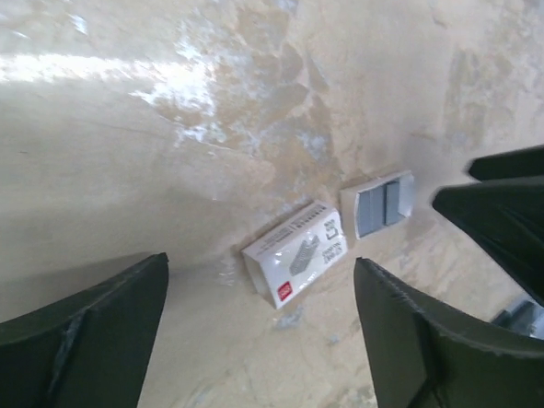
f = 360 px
**Question:** depth of the spot at x=231, y=63
Reply in plain English.
**Answer:** The depth of the spot at x=231, y=63 is 16.0 cm.

**Question:** Which is farther away in this picture, the spot at x=202, y=307 or the spot at x=526, y=26? Reply in plain English.
**Answer:** Of the spot at x=202, y=307 and the spot at x=526, y=26, the more remote from the camera is the spot at x=526, y=26.

**Question:** From the spot at x=526, y=26, how far is the spot at x=281, y=262? Reply in plain English.
**Answer:** The segment joining the spot at x=526, y=26 and the spot at x=281, y=262 has a length of 34.8 cm.

**Question:** Is the spot at x=465, y=238 nearer to the camera than the spot at x=348, y=110, or the other way round? Reply in plain English.
**Answer:** The spot at x=348, y=110 and the spot at x=465, y=238 differ in depth, and the closer of them is the spot at x=348, y=110.

**Question:** How far off is the spot at x=281, y=262 from whoever took this picture? Reply in plain English.
**Answer:** The spot at x=281, y=262 has a depth from the camera of 17.5 cm.

